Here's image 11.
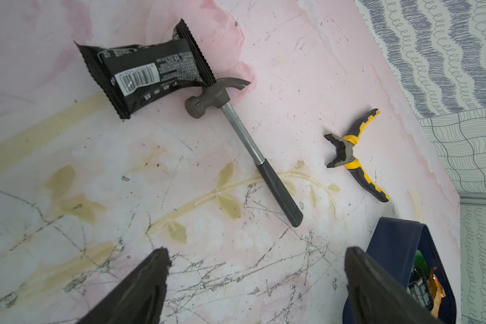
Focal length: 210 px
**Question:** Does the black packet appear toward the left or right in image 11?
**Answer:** left

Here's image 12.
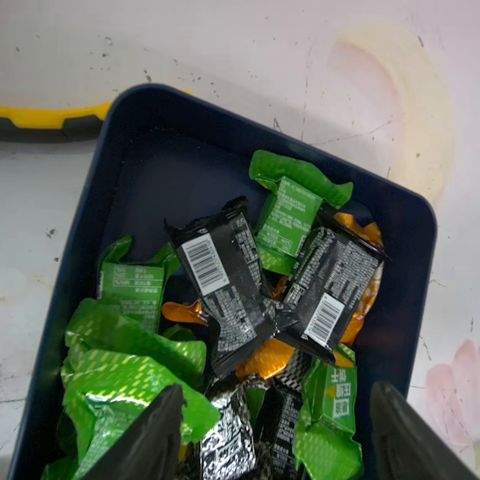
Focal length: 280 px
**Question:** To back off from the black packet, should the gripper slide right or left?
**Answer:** left

